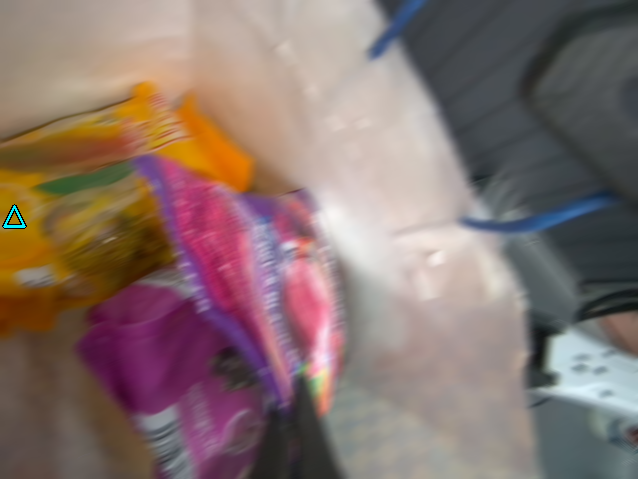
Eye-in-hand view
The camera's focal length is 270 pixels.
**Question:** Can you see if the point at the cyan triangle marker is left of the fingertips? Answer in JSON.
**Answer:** {"estimate": true}

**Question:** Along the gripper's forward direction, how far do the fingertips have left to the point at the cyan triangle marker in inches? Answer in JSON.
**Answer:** {"estimate_in": 2.9}

